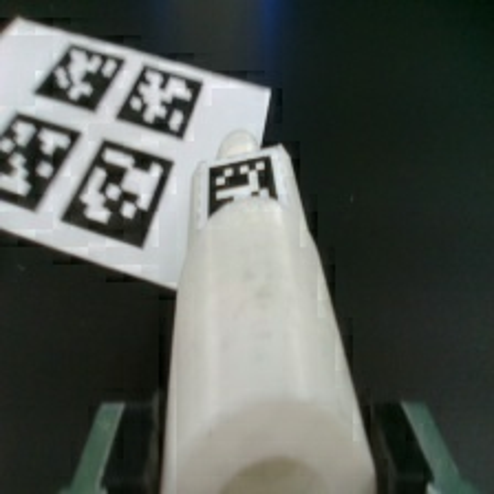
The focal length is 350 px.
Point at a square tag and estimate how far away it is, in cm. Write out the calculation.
Position in the image: (120, 197)
Edges: (85, 179), (157, 205)
Size in pixels = √((157 - 85)² + (205 - 179)²) = 77 px
Real size ≈ 3.9 cm
Depth = focal length · real size / size in pixels = 350 · 3.9 / 77 = 17.7 cm
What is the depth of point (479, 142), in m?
0.214
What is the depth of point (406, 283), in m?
0.159
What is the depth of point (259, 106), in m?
0.220
